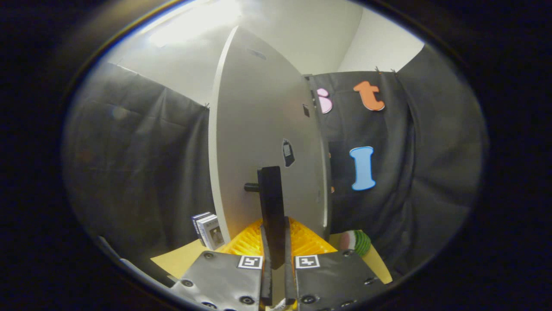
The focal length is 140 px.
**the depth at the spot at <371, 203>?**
It's 71.6 cm away.

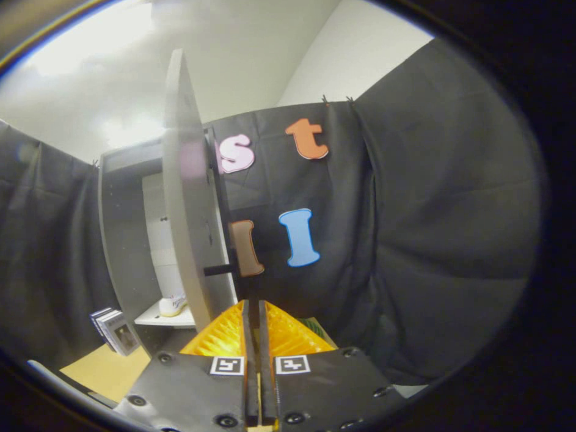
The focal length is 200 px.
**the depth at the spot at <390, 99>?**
It's 63.9 cm away.

